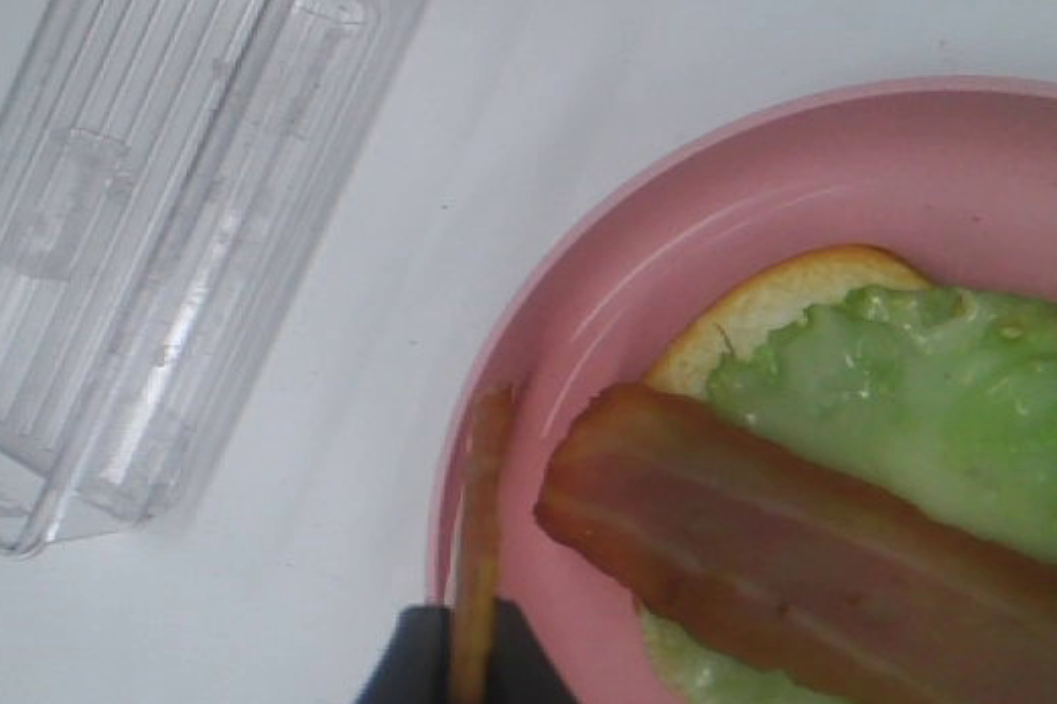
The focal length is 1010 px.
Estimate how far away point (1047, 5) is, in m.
0.24
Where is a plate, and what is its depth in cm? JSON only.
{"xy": [972, 177], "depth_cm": 23.0}
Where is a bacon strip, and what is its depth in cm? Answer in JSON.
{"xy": [788, 562], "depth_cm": 21.0}
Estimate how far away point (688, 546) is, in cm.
21.6
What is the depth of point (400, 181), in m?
0.29
